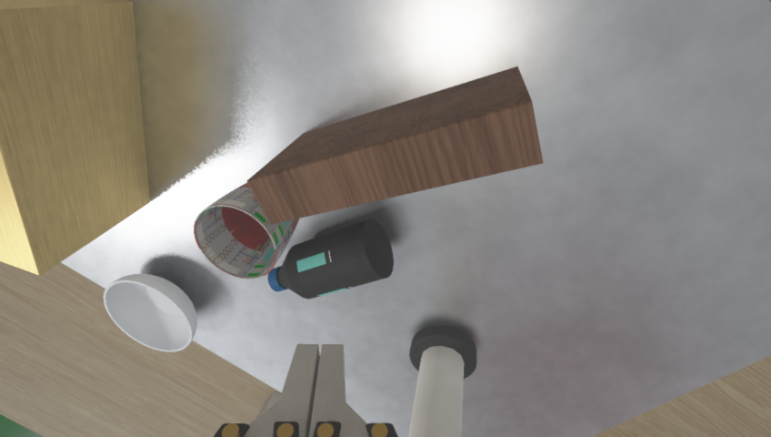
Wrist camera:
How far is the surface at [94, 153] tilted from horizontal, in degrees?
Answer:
90 degrees.
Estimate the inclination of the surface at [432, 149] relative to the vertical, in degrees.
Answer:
90 degrees.
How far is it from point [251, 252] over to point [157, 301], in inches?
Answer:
12 inches.
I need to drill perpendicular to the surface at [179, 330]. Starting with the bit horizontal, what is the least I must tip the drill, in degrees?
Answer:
46 degrees.
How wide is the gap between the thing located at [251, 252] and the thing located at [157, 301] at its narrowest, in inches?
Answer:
8 inches.
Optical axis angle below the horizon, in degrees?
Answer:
57 degrees.
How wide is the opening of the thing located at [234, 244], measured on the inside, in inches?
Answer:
3 inches.
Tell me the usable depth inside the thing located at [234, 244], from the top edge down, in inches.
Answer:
4 inches.
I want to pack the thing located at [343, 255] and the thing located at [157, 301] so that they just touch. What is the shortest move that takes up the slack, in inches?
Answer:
6 inches.
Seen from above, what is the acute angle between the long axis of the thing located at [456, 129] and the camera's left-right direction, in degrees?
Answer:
20 degrees.
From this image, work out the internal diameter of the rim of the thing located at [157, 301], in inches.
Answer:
5 inches.
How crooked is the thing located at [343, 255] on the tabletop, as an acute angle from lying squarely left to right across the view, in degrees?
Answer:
27 degrees.
